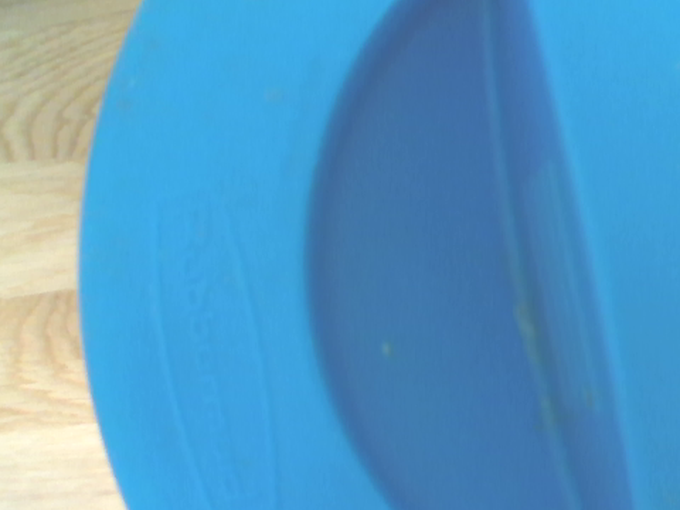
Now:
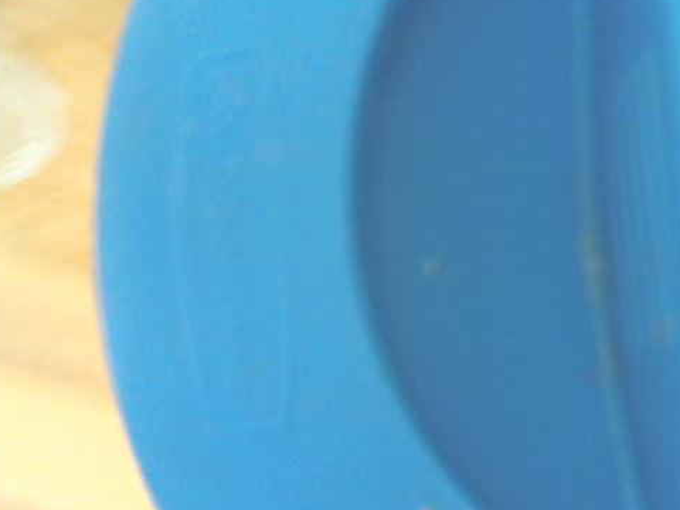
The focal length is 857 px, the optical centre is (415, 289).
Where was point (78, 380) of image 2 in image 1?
out of view
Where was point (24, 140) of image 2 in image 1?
out of view
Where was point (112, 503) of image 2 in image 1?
out of view
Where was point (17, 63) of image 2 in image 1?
out of view
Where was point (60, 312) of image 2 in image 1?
out of view
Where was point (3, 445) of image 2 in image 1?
out of view
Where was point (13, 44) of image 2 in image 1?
out of view
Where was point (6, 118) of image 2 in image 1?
out of view
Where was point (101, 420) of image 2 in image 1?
out of view
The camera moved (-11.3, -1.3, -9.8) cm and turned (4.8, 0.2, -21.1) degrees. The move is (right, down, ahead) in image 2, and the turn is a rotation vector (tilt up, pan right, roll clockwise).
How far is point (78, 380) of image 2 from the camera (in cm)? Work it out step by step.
In image 1: out of view, so can't triangulate
Depth by eye ≈ 41.2 cm
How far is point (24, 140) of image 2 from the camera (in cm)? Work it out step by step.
In image 1: out of view, so can't triangulate
Depth by eye ≈ 42.4 cm
